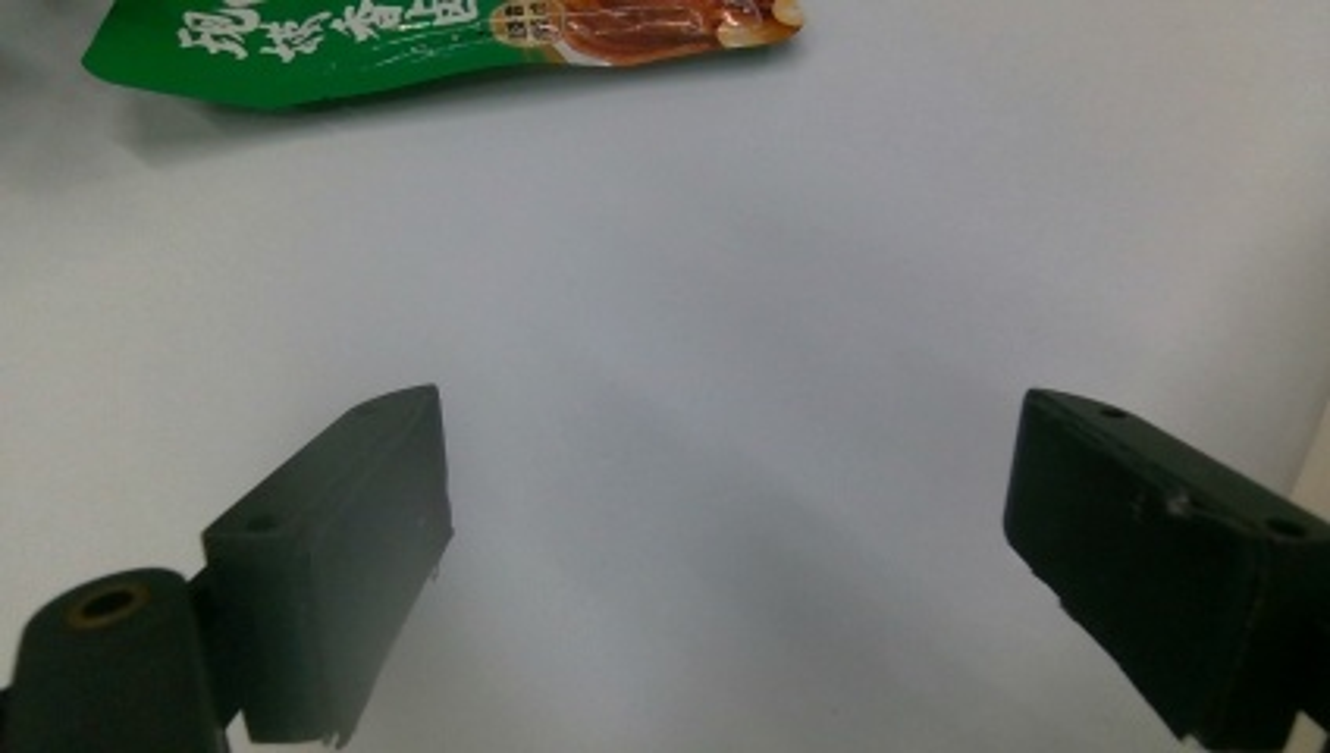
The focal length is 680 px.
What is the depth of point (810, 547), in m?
0.149
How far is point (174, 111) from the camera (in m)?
0.226
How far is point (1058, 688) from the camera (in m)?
0.133
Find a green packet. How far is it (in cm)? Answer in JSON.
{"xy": [252, 54], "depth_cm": 22.2}
